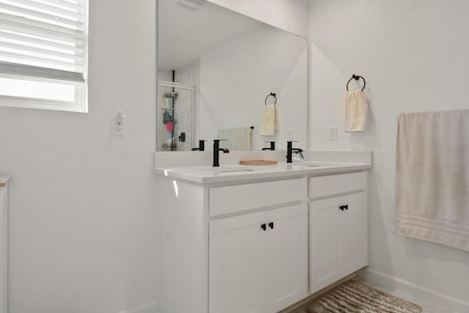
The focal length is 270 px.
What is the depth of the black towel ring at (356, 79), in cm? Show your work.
Opposite edges: (346, 83), (366, 83)
True span: about 16.3 cm
Apparent span = 366 - 346 = 20 px
Distance from the camera = focal length * true span / apparent span = 270 * 16.3 / 20 = 220.1 cm
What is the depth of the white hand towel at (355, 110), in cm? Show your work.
Opposite edges: (357, 89), (356, 132)
True span: about 33.5 cm
Apparent span = sqrt((357 - 356)^2 + (132 - 89)^2) = 43 px
Distance from the camera = focal length * true span / apparent span = 270 * 33.5 / 43 = 210.3 cm
